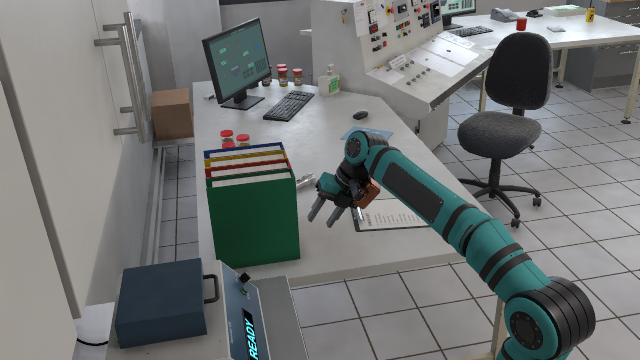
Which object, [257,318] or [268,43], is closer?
[257,318]

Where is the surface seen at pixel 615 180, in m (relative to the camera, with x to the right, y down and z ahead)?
(2.051, 0.003, 3.964)

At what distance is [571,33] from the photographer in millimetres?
4571

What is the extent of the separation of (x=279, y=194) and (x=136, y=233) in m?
1.437

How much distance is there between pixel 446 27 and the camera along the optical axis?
4854mm

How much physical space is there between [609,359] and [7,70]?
8.915 ft

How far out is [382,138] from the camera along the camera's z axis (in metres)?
1.334

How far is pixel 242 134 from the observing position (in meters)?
2.670

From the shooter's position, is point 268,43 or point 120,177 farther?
point 268,43

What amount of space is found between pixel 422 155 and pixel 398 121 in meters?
0.435

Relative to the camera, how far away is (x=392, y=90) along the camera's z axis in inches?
131.41

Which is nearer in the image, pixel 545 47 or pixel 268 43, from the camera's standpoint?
pixel 545 47

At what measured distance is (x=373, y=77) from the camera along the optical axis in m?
3.374

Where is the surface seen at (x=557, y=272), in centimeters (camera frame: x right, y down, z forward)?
(127.8, 49.8, 307.2)

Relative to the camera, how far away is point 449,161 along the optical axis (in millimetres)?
4322

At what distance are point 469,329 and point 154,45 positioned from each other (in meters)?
3.264

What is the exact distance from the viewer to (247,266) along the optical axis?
1919 mm

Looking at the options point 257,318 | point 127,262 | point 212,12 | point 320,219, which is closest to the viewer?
point 257,318

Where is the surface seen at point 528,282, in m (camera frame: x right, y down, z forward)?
(0.360, 0.177, 0.985)

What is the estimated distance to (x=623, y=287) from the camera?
2.942 meters

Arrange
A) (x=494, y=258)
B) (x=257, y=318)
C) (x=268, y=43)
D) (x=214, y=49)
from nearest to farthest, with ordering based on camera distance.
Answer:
1. (x=494, y=258)
2. (x=257, y=318)
3. (x=214, y=49)
4. (x=268, y=43)

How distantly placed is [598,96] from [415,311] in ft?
12.189

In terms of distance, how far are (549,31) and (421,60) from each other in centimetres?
158.3
